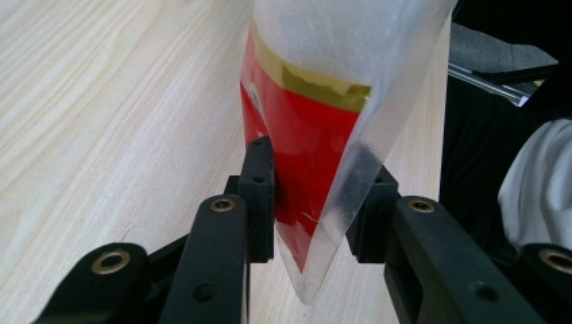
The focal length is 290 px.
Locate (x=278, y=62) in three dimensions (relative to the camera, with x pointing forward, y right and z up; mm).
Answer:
(73, -1, 25)

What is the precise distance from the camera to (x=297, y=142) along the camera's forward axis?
7.7cm

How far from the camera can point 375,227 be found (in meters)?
0.087

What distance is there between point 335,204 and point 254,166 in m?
0.028

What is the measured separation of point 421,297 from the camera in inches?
2.76

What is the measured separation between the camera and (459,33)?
131.8 centimetres

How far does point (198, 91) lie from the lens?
0.704 ft

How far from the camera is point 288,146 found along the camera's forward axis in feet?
0.269

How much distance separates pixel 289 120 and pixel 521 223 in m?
0.286

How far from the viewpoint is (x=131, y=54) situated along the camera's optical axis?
0.720ft

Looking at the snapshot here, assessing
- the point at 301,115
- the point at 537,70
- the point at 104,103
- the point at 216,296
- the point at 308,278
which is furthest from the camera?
the point at 537,70

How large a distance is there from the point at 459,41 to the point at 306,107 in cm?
153.1

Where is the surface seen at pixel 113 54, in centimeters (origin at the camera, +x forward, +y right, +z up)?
(21.7, -12.7, 8.0)

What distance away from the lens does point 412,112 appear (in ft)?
0.782

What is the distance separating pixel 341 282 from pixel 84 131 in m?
0.185

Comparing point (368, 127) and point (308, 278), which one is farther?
point (308, 278)

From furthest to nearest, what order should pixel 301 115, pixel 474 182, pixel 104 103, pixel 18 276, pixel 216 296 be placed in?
pixel 474 182 > pixel 104 103 > pixel 18 276 > pixel 301 115 > pixel 216 296

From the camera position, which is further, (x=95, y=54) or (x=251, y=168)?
(x=95, y=54)

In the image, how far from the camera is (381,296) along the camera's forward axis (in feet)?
0.556

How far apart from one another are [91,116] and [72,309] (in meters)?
0.178

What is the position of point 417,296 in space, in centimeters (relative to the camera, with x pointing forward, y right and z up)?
(7.1, 3.3, -3.3)

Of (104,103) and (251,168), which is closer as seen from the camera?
(251,168)

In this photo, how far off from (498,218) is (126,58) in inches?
13.97
